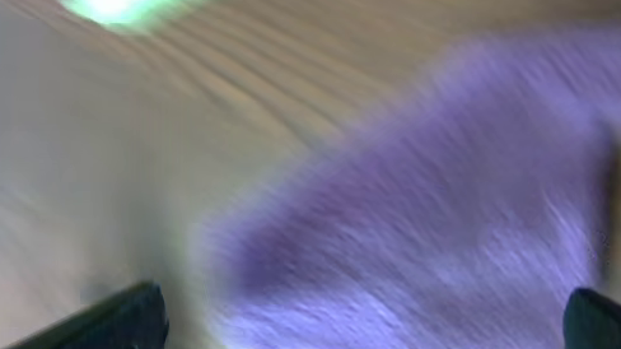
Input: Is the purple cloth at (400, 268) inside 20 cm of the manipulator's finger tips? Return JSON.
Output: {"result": true}
